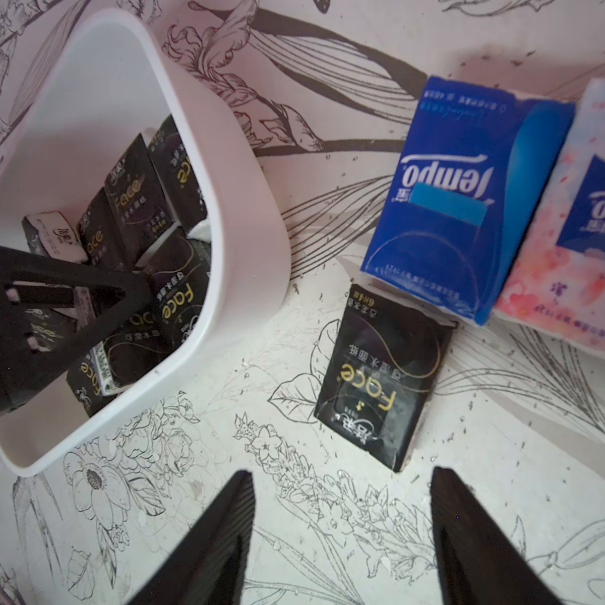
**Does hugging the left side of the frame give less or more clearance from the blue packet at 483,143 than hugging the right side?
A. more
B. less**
A

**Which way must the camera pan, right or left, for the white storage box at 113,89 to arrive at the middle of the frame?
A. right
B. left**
B

